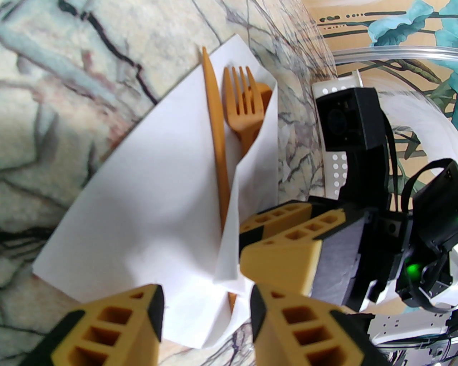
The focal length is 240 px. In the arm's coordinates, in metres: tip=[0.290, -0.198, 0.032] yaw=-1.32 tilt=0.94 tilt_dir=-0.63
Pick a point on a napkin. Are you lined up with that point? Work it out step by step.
Napkin: pixel (142, 214)
Going straight down, the gripper lands at: (159, 272)
Error right in the picture ≈ -0.009 m
Error up in the picture ≈ 0.029 m
Picture right, in the arm's axes = (cos(yaw), sin(yaw)) = (cos(-1.32), sin(-1.32)) = (0.248, -0.969)
Picture up, in the arm's axes = (-sin(yaw), cos(yaw)) = (0.969, 0.248)
Move = error right × picture right + error up × picture up = -0.009 × (0.248, -0.969) + 0.029 × (0.969, 0.248) = (0.026, 0.016) m
Goal = tip + move = (0.290, -0.198) + (0.026, 0.016) = (0.316, -0.182) m
Distance to move = √(0.026² + 0.016²) = 0.031 m
Lined up (within 0.02 m)? 0.031 ≥ 0.02, so no
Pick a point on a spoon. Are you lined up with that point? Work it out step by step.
Spoon: pixel (263, 90)
Going straight down, the gripper lands at: (159, 272)
Error right in the picture ≈ 0.070 m
Error up in the picture ≈ 0.108 m
Picture right, in the arm's axes = (cos(yaw), sin(yaw)) = (cos(-1.32), sin(-1.32)) = (0.248, -0.969)
Picture up, in the arm's axes = (-sin(yaw), cos(yaw)) = (0.969, 0.248)
Move = error right × picture right + error up × picture up = 0.070 × (0.248, -0.969) + 0.108 × (0.969, 0.248) = (0.122, -0.041) m
Goal = tip + move = (0.290, -0.198) + (0.122, -0.041) = (0.412, -0.239) m
Distance to move = √(0.122² + (-0.041)²) = 0.129 m
Lined up (within 0.02 m)? 0.129 ≥ 0.02, so no
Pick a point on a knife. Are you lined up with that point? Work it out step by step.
Knife: pixel (214, 118)
Going straight down, the gripper lands at: (159, 272)
Error right in the picture ≈ 0.035 m
Error up in the picture ≈ 0.082 m
Picture right, in the arm's axes = (cos(yaw), sin(yaw)) = (cos(-1.32), sin(-1.32)) = (0.248, -0.969)
Picture up, in the arm's axes = (-sin(yaw), cos(yaw)) = (0.969, 0.248)
Move = error right × picture right + error up × picture up = 0.035 × (0.248, -0.969) + 0.082 × (0.969, 0.248) = (0.088, -0.014) m
Goal = tip + move = (0.290, -0.198) + (0.088, -0.014) = (0.378, -0.212) m
Distance to move = √(0.088² + (-0.014)²) = 0.089 m
Lined up (within 0.02 m)? 0.089 ≥ 0.02, so no
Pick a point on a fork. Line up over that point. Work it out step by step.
Fork: pixel (243, 104)
Going straight down, the gripper lands at: (159, 272)
Error right in the picture ≈ 0.056 m
Error up in the picture ≈ 0.095 m
Picture right, in the arm's axes = (cos(yaw), sin(yaw)) = (cos(-1.32), sin(-1.32)) = (0.248, -0.969)
Picture up, in the arm's axes = (-sin(yaw), cos(yaw)) = (0.969, 0.248)
Move = error right × picture right + error up × picture up = 0.056 × (0.248, -0.969) + 0.095 × (0.969, 0.248) = (0.106, -0.031) m
Goal = tip + move = (0.290, -0.198) + (0.106, -0.031) = (0.396, -0.229) m
Distance to move = √(0.106² + (-0.031)²) = 0.110 m
Already lined up (within 0.02 m)? 0.110 ≥ 0.02, so no
